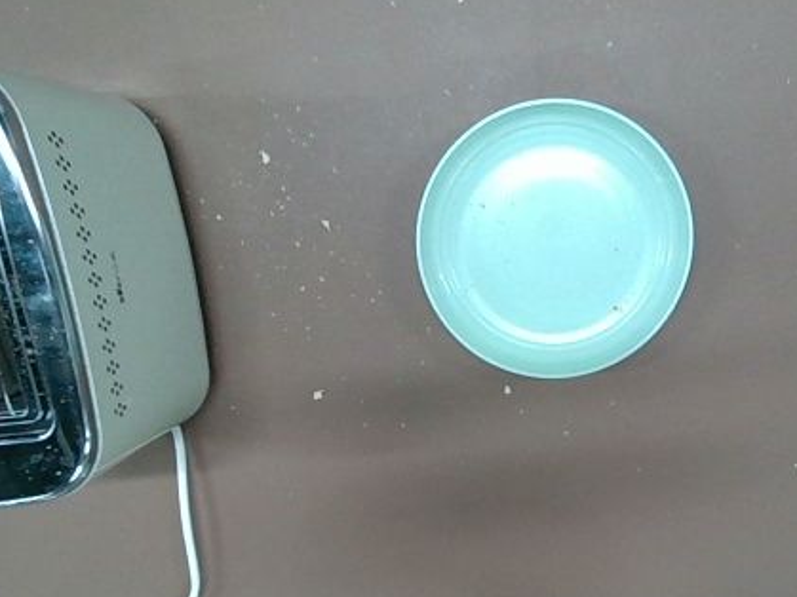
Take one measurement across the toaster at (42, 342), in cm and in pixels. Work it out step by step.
Real size ≈ 23.9 cm
Edges: (42, 82), (42, 499)
Apparent size = 499 - 82 = 417 px
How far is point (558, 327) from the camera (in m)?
0.562
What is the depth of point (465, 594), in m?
0.626
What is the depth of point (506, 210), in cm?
54.3
